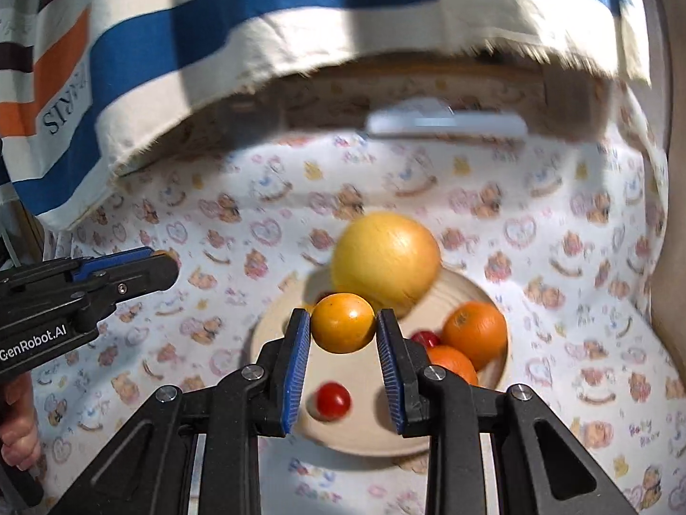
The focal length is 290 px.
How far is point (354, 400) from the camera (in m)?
0.183
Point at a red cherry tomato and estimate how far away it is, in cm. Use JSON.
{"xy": [333, 400], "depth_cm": 16.7}
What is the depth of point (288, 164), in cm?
26.1
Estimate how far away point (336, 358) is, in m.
0.217
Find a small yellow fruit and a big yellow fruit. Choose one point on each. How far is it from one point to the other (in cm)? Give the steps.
Small yellow fruit: at (341, 318), depth ≈ 11.7 cm
Big yellow fruit: at (386, 258), depth ≈ 20.6 cm
Offset across the image ≈ 3.7 cm
Depth offset = 20.6 - 11.7 = 8.9 cm
Distance = √(offset across the image² + depth offset²) = √(3.7² + 8.9²) = 9.6 cm
